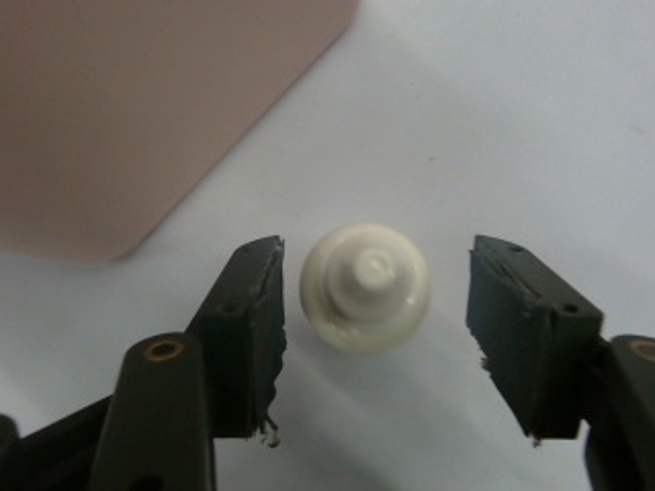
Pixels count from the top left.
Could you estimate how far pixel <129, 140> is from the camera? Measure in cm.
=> 11.0 cm
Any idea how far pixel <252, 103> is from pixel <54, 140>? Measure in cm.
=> 6.9 cm
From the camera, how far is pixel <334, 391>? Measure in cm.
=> 14.8 cm
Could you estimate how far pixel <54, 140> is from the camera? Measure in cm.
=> 9.1 cm
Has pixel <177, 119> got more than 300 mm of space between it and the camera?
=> no
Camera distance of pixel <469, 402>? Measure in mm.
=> 146 mm
